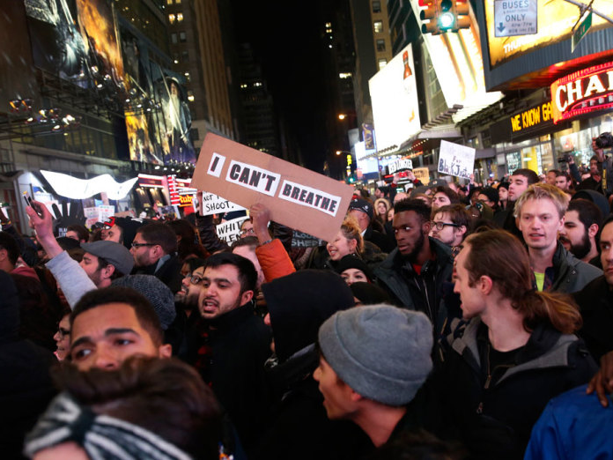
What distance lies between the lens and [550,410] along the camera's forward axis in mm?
2025

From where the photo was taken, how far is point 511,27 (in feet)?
42.3

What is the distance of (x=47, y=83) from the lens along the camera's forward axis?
27069 millimetres

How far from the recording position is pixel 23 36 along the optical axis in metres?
24.1

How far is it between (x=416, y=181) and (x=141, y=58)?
38286mm

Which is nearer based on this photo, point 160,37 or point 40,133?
point 40,133

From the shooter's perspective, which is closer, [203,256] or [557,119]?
[203,256]

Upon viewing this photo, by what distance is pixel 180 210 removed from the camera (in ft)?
71.8

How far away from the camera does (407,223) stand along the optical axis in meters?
4.90

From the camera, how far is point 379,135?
227 ft

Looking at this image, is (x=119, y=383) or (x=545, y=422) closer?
(x=119, y=383)

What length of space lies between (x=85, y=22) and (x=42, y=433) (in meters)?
36.4

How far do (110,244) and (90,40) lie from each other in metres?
32.4

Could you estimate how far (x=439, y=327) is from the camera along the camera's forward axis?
426 cm

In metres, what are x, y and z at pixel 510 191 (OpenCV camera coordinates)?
(3.16, -0.59, 7.60)

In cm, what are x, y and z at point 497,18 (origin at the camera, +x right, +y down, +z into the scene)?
(502, -557, 1292)

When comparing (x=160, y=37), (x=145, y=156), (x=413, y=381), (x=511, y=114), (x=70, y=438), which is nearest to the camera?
(x=70, y=438)

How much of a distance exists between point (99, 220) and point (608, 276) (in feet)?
40.3

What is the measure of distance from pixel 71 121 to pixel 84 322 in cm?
2245

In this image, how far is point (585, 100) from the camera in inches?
801

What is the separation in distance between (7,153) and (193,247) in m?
20.7

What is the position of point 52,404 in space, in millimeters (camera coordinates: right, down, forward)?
(-577, 397, 1112)

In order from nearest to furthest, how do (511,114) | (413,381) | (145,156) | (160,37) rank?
1. (413,381)
2. (511,114)
3. (145,156)
4. (160,37)
